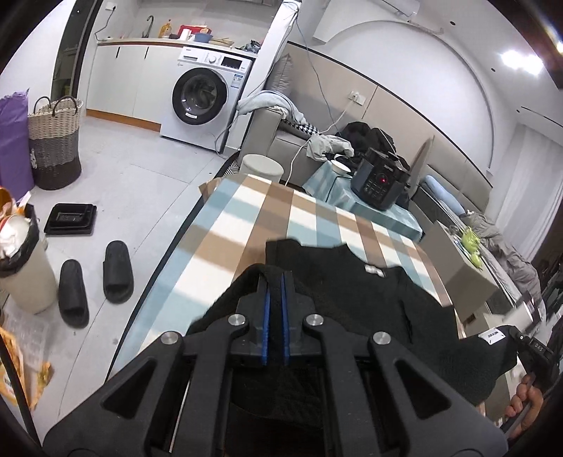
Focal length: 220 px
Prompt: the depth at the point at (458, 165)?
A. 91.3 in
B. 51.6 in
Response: A. 91.3 in

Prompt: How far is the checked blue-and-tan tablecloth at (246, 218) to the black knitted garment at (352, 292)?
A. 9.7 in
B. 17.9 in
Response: A. 9.7 in

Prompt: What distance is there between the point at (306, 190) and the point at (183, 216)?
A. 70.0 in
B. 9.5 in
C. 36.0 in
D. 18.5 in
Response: C. 36.0 in

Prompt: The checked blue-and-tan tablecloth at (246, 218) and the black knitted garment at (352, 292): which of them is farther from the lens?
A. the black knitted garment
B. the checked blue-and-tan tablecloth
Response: B. the checked blue-and-tan tablecloth

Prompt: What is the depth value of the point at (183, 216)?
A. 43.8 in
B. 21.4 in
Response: A. 43.8 in

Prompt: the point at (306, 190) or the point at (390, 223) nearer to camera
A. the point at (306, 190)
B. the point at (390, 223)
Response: B. the point at (390, 223)

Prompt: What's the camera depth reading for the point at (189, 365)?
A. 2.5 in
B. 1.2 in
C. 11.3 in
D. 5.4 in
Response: A. 2.5 in

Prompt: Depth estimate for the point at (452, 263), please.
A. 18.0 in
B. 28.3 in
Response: B. 28.3 in

